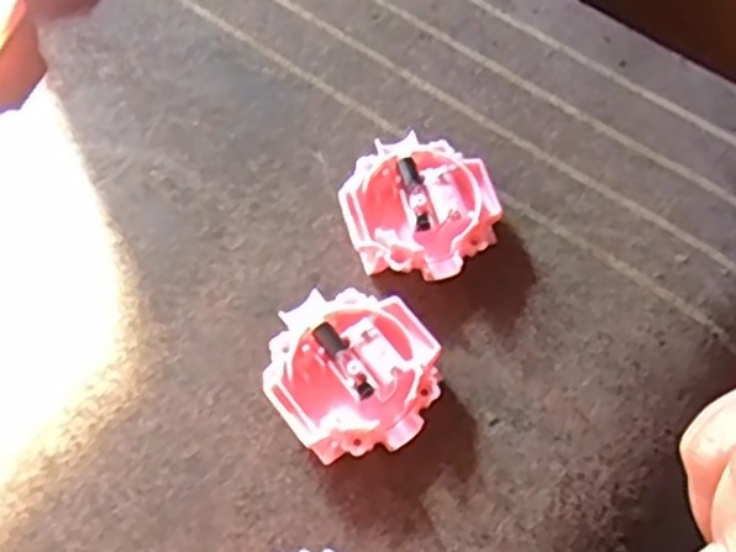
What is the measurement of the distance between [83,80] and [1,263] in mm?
81

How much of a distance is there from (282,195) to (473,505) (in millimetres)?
128

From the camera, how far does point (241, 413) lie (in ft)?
0.892

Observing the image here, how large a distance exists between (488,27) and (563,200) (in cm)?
8.6

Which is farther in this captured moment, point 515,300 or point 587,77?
point 587,77

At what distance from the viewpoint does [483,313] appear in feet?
0.948

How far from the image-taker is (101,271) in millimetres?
292

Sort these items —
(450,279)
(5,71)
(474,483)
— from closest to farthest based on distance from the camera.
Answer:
(474,483) < (450,279) < (5,71)

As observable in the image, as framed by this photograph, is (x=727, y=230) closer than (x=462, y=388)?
No

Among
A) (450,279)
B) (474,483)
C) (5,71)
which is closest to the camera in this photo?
(474,483)

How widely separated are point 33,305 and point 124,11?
0.133 meters

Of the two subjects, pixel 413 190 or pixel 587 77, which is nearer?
pixel 413 190

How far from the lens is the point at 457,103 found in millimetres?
332

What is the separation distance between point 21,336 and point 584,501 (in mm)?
189

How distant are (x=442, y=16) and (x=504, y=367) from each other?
154 mm

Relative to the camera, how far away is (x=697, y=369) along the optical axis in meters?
0.285

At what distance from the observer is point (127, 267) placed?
293 millimetres

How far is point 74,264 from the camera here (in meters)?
0.294

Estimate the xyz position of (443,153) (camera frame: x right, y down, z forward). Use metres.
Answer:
(0.027, -0.043, 0.303)

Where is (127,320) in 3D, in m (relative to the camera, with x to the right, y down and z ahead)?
(-0.080, 0.015, 0.285)

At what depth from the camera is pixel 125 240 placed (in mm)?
298

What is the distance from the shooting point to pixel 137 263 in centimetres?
29.4

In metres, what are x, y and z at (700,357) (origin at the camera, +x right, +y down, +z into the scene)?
(0.114, 0.028, 0.287)
